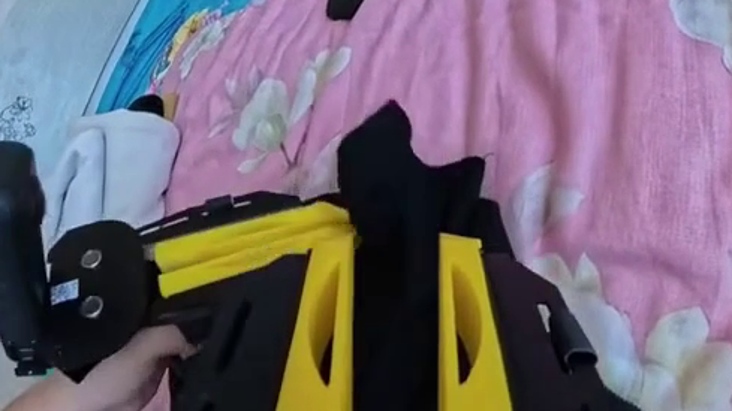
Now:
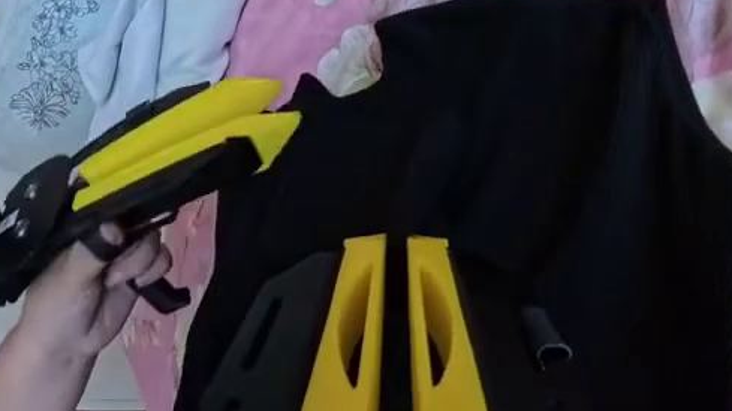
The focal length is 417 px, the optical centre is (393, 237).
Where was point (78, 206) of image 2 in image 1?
moved
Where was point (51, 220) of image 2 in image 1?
moved
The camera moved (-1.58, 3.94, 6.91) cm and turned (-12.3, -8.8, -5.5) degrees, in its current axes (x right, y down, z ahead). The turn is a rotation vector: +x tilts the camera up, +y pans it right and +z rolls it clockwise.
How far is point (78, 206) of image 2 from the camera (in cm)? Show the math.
In image 1: it moved, so can't triangulate
Depth by eye ~ 16.2 cm
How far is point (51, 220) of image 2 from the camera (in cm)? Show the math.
In image 1: it moved, so can't triangulate
Depth by eye ~ 15.9 cm
